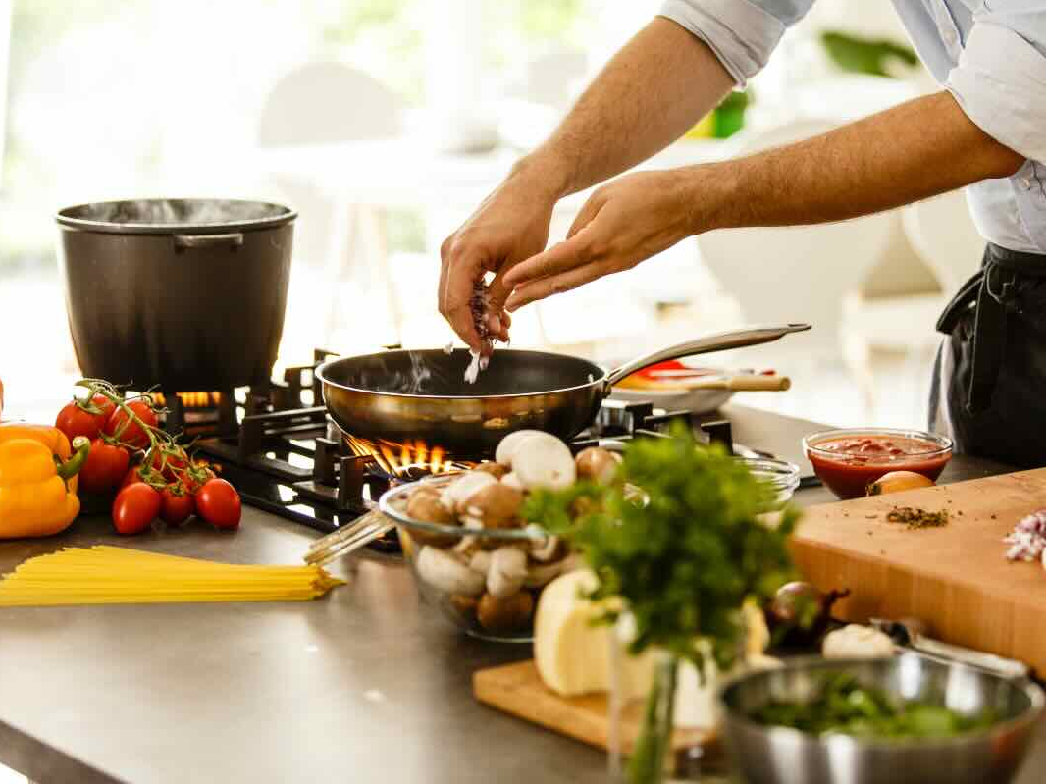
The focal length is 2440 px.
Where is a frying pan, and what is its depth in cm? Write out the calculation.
Pixel: (494, 394)
Opposite edges: (328, 408), (808, 328)
Apparent size = sqrt((808 - 328)^2 + (408 - 328)^2) = 487 px
Physical size: about 47.7 cm
Distance from the camera = focal length * physical size / apparent size = 2440 * 47.7 / 487 = 239.0 cm
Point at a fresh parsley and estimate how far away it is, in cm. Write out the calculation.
Pixel: (677, 544)
Opposite edges: (581, 483), (764, 601)
Apparent size = sqrt((764 - 581)^2 + (601 - 483)^2) = 218 px
Physical size: about 14.1 cm
Distance from the camera = focal length * physical size / apparent size = 2440 * 14.1 / 218 = 157.8 cm
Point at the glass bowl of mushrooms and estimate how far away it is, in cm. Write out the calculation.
Pixel: (490, 534)
Opposite edges: (436, 606), (563, 442)
Apparent size = sqrt((563 - 436)^2 + (606 - 442)^2) = 207 px
Physical size: about 16.7 cm
Distance from the camera = focal length * physical size / apparent size = 2440 * 16.7 / 207 = 196.9 cm
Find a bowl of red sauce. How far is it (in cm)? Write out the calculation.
Pixel: (873, 455)
Opposite edges: (808, 460), (950, 449)
Apparent size = sqrt((950 - 808)^2 + (460 - 449)^2) = 142 px
Physical size: about 14.4 cm
Distance from the camera = focal length * physical size / apparent size = 2440 * 14.4 / 142 = 247.4 cm
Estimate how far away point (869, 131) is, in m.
2.439
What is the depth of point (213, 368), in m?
2.731
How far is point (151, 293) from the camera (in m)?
2.657
